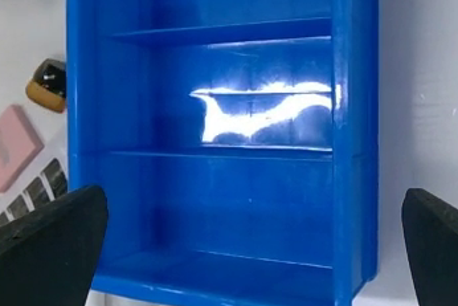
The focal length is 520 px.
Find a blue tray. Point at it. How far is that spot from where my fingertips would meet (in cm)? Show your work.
Where the fingertips would meet: pixel (252, 198), depth ≈ 14.9 cm
Blue tray: pixel (224, 92), depth ≈ 39.0 cm
Forward = object depth − fingertip depth = 39.0 − 14.9 = 24.1 cm
Right of the fingertips ≈ -3.0 cm
Down from the fingertips ≈ -4.8 cm
Straight-line distance = √(forward² + right² + down²) = √(24.1² + (-3.0)² + (-4.8)²) = 24.8 cm
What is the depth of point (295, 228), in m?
0.370
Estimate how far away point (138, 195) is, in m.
0.398
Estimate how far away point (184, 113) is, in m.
0.405
